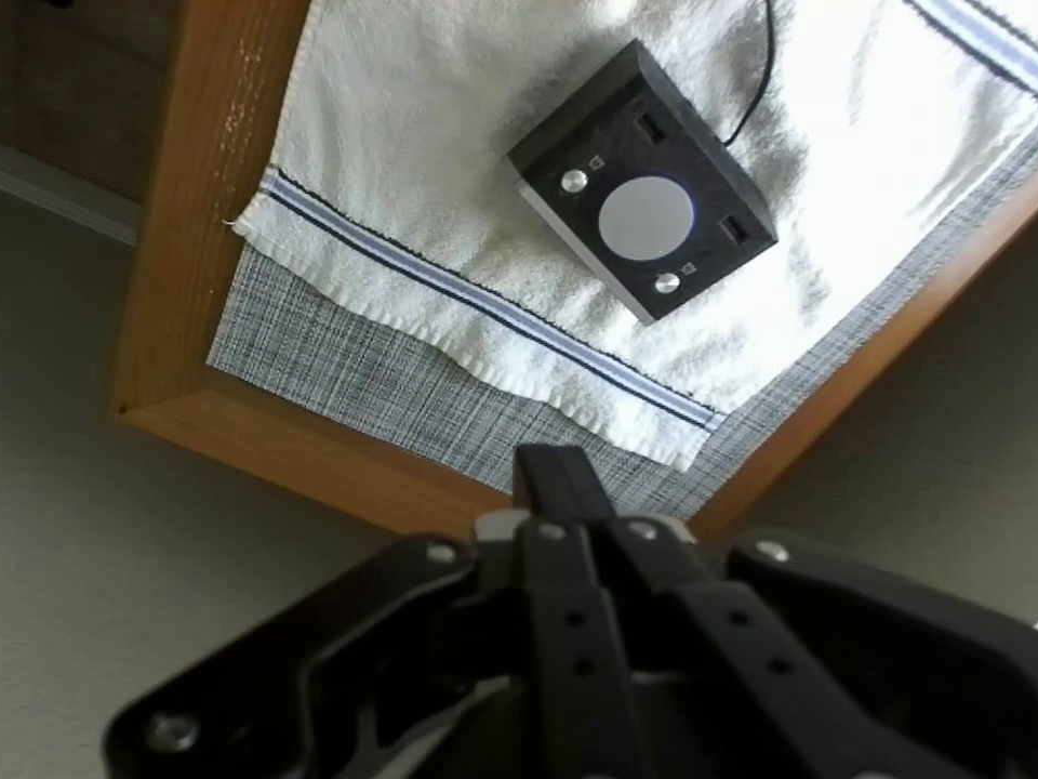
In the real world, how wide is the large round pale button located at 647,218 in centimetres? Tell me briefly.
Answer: Something like 4.0 cm.
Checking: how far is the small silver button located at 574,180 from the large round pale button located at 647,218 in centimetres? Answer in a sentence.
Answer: It's about 3.5 cm.
